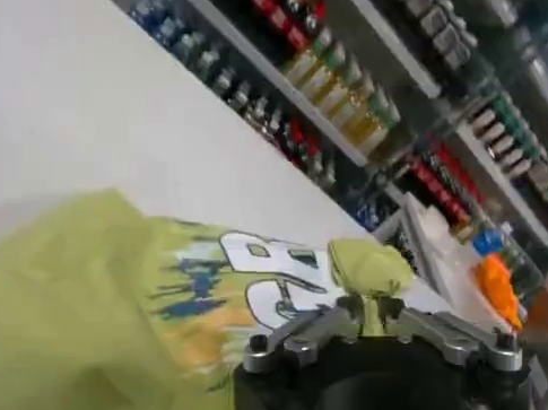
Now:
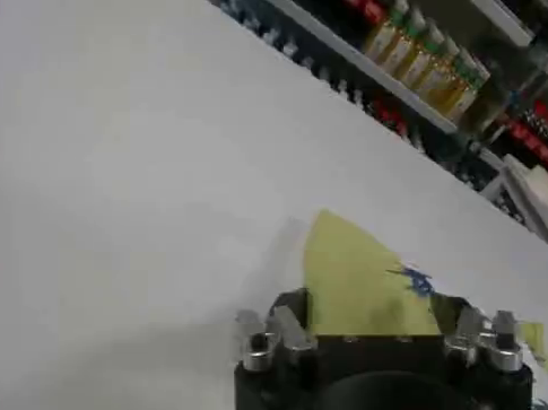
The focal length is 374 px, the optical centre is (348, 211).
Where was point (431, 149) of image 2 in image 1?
[341, 178]
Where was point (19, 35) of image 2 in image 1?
out of view
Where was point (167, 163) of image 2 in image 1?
out of view
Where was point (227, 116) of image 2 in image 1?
[38, 76]
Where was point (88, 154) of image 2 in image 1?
out of view
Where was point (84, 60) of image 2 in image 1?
out of view
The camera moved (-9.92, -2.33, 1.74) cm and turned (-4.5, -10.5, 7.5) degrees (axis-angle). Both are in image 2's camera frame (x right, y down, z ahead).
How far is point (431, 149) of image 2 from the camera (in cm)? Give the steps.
In image 1: (341, 178)
Lens distortion: small
With the camera's turn undone = (341, 178) rotated by (4.5, 10.5, -7.5) degrees = (404, 144)
Parallax in x = 404 - 431 = -27 px
Pixels from centre = 404 - 348 = 56 px
Depth = (focal length * move right - pixels from centre * move ahead) / parallax = (374 * (-9.92) - 56 * 1.74) / (-27) = (-3710.08 - 97.44) / (-27) = -3807.52 / (-27) = 141.0 cm
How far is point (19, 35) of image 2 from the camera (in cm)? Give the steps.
In image 1: out of view, so can't triangulate
Depth by eye ~ 22.2 cm
